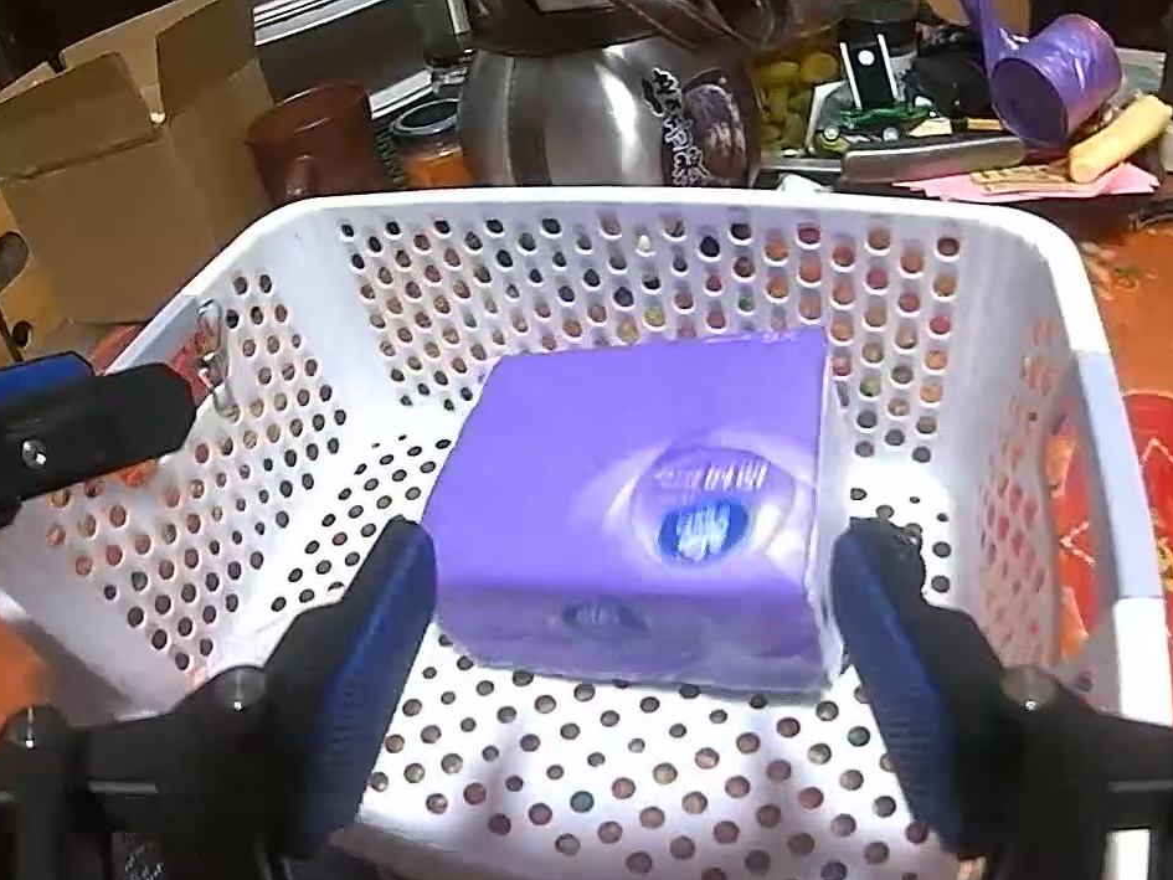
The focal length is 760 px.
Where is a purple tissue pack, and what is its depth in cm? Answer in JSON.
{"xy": [631, 510], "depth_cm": 19.5}
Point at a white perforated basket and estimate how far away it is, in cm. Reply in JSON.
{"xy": [644, 813], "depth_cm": 19.9}
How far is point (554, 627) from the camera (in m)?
0.204
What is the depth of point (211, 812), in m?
0.051
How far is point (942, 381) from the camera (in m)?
0.254
